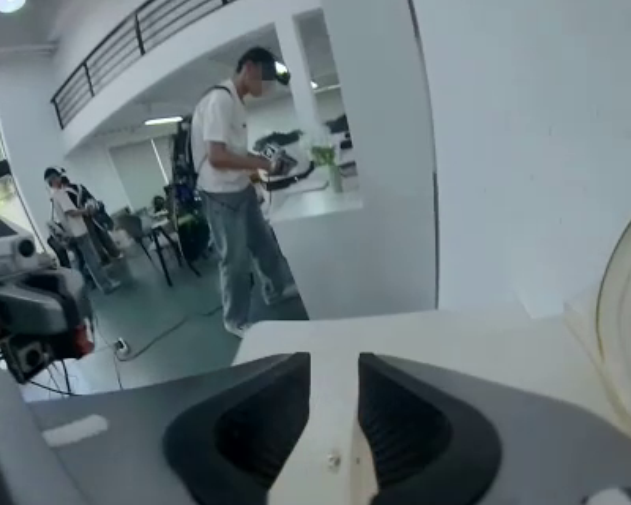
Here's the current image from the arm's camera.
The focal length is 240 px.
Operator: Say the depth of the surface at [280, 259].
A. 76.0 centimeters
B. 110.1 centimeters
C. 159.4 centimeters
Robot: C
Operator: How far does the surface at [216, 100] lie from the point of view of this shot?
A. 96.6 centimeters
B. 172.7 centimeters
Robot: A
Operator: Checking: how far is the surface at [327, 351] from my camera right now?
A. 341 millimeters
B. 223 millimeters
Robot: A
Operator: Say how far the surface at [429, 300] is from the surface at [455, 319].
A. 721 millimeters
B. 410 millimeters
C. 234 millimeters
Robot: A
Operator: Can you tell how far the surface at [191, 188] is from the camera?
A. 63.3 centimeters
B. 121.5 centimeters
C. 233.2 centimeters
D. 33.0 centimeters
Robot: B
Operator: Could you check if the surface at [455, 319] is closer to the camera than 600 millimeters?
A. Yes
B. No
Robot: A
